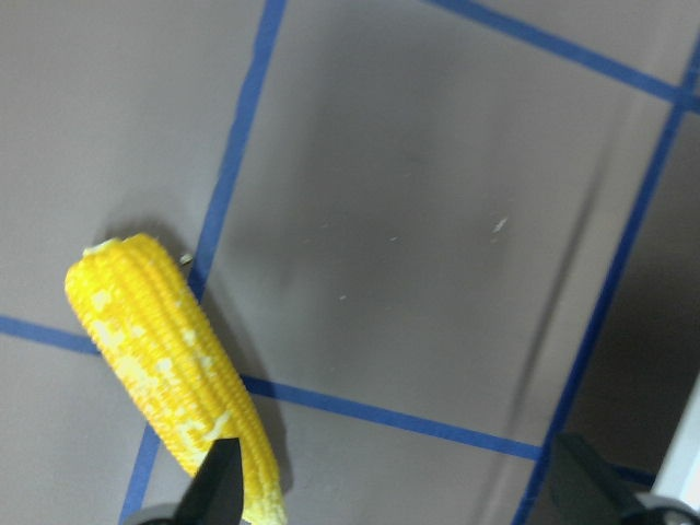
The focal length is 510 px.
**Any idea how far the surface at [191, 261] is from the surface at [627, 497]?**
0.229 m

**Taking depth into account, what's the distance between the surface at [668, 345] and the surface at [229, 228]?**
0.292 m

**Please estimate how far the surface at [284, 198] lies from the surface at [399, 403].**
0.142 m

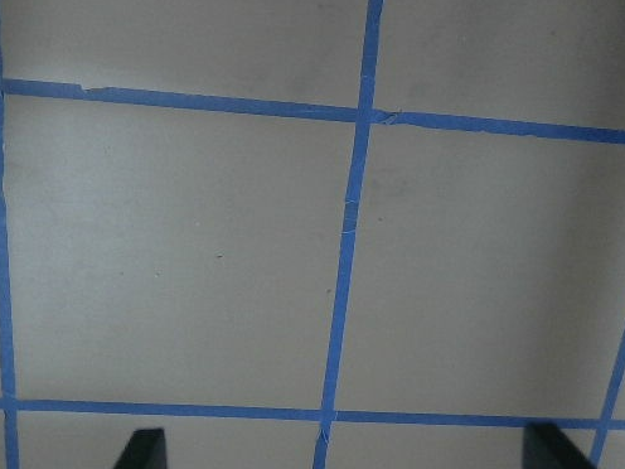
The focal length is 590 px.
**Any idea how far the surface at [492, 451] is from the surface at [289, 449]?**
0.173 m

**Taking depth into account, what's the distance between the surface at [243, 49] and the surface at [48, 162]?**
0.155 m

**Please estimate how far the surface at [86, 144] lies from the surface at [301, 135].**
0.149 m

